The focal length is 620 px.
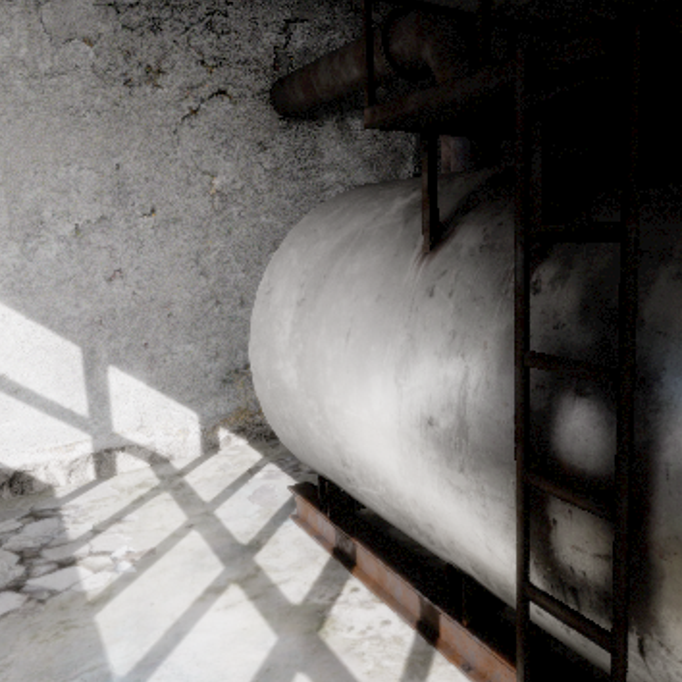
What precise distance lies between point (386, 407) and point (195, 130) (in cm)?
606

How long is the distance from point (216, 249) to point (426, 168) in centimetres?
548

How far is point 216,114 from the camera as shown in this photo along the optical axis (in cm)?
888

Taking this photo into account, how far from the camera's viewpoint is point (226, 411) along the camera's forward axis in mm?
9567

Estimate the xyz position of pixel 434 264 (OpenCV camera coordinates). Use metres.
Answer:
(0.65, -0.52, 4.13)

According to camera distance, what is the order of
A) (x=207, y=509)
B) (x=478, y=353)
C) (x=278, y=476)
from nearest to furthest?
(x=478, y=353)
(x=207, y=509)
(x=278, y=476)

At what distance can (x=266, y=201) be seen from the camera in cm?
939

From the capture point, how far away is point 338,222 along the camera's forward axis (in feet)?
19.3

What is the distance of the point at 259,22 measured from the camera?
8.95 m

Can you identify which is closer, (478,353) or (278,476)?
(478,353)

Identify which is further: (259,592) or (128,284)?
(128,284)

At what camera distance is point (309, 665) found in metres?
4.77

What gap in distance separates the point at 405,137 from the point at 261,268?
3.39 meters

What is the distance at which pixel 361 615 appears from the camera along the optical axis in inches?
208

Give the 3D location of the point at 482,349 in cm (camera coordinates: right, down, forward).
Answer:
(82, 5, 346)

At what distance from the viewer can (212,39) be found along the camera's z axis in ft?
28.6

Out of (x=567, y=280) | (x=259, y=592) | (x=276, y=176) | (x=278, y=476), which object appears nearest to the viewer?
(x=567, y=280)

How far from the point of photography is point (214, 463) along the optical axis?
29.8 feet

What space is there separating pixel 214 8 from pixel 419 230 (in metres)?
6.01

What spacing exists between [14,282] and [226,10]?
180 inches

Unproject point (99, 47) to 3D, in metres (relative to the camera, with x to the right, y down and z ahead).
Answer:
(-2.97, -3.70, 8.12)

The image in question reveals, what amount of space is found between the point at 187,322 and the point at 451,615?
589 cm

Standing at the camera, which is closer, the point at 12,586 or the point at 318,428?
the point at 318,428
